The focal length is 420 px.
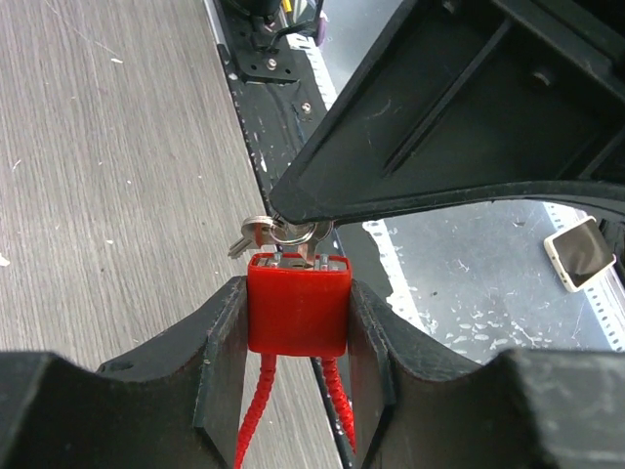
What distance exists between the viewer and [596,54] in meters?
0.10

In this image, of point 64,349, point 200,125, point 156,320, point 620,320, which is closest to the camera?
point 64,349

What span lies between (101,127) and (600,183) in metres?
0.32

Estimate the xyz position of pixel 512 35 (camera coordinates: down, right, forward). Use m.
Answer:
(-0.048, 0.048, 0.103)

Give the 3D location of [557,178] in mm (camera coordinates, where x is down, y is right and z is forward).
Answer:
(-15, 65, 114)

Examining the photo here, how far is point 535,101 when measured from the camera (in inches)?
4.40

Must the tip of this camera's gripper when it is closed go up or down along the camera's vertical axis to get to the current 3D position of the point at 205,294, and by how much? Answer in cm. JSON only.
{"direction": "down", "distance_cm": 2.6}

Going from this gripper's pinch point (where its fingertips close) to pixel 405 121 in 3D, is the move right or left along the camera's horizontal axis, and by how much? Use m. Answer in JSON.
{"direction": "right", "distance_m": 0.033}

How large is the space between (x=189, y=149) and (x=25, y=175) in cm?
12.0

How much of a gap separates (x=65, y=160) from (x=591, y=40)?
12.07 inches

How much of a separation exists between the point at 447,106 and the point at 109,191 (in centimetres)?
26.0

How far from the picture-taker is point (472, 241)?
1.643 ft

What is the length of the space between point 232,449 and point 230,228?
0.24 metres

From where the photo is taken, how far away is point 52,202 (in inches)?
10.88

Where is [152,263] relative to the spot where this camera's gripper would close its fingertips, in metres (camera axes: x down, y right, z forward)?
(0.002, -0.107, 0.148)

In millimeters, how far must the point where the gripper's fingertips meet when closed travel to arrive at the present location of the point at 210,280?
181

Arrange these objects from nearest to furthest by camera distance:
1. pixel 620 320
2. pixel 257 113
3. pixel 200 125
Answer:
1. pixel 200 125
2. pixel 257 113
3. pixel 620 320

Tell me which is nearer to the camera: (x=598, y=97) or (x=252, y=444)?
(x=598, y=97)

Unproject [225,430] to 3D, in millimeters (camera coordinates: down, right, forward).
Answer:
(46, -21, 98)

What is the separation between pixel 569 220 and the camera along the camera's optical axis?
2.144ft

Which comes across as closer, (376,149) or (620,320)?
(376,149)

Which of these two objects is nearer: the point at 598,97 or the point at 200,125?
the point at 598,97

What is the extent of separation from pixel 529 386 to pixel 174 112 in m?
0.36

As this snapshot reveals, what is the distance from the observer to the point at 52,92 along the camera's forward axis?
0.994ft

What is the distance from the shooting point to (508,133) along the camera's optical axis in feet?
0.38

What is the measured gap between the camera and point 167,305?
292mm

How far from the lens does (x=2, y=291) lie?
243 millimetres
